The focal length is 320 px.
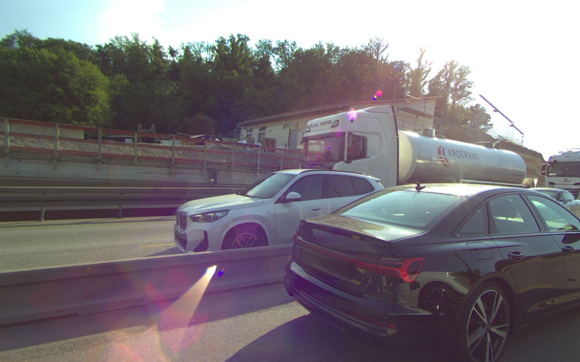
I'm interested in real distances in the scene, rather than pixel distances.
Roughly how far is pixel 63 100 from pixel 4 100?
23.9 feet

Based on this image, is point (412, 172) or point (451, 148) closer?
point (412, 172)

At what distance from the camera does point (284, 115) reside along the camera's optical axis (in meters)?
30.9

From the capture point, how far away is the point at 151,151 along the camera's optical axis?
1827cm

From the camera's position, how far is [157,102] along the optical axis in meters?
80.2

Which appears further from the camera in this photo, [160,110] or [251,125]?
[160,110]

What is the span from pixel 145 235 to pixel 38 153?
33.8 feet

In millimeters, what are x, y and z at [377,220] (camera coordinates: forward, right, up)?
(2519, 681, -298)

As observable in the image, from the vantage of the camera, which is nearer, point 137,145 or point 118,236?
point 118,236

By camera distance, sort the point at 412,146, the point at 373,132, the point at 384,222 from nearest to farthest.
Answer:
the point at 384,222 < the point at 373,132 < the point at 412,146

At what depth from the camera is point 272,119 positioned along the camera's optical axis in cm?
3390

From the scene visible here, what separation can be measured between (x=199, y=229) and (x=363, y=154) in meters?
6.58

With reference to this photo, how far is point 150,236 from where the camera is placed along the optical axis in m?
7.60

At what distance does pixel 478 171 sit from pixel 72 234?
15329 mm

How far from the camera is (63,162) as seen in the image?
14.8m

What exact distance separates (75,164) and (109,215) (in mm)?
6135

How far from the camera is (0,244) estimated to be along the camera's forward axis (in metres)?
6.32

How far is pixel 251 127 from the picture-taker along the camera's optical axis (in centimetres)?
3727

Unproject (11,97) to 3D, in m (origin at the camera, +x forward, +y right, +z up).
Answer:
(50.47, -42.62, 12.37)

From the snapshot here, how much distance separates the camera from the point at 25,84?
50470 mm

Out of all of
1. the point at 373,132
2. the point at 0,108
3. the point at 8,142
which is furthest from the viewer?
the point at 0,108

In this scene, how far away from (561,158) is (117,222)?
26139 millimetres

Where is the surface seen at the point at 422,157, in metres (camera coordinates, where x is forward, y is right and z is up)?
(12.25, 5.04, 0.87)
